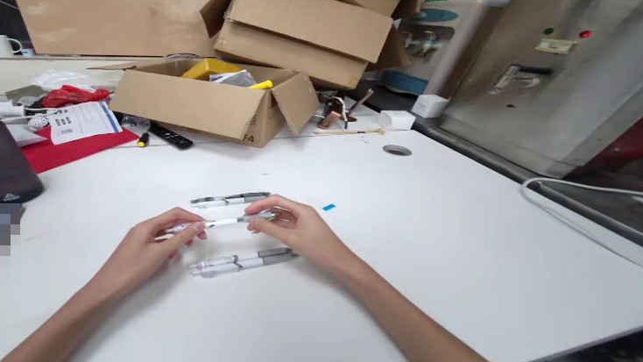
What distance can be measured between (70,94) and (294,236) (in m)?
0.84

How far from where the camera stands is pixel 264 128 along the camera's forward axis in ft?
2.04

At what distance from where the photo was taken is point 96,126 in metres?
0.57

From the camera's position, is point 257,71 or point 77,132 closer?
point 77,132

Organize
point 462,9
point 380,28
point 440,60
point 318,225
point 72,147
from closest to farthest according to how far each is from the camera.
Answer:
point 318,225, point 72,147, point 380,28, point 462,9, point 440,60

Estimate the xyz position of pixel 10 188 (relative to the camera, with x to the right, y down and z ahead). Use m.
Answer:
(-0.493, 0.025, 0.348)

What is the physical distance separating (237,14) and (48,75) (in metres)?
0.68

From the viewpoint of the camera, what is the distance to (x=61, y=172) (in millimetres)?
454

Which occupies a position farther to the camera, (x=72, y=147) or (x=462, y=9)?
(x=462, y=9)

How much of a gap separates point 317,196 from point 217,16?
71.1 cm

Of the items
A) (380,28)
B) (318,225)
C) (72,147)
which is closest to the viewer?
(318,225)

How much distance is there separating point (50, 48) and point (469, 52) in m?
1.42

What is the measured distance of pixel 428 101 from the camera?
893mm

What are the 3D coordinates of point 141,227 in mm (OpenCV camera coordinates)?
(-213, 76, 306)

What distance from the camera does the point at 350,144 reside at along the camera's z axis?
0.75 m

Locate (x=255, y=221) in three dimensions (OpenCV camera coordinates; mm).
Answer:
(-88, 68, 363)

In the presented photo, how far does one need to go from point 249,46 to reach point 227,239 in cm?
67.6

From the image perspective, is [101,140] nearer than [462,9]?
Yes

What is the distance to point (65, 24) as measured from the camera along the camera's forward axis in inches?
25.90

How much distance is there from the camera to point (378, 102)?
3.602 feet

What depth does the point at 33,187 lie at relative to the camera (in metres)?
0.39

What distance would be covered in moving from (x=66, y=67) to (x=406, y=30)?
1239 millimetres

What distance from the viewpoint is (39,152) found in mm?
484
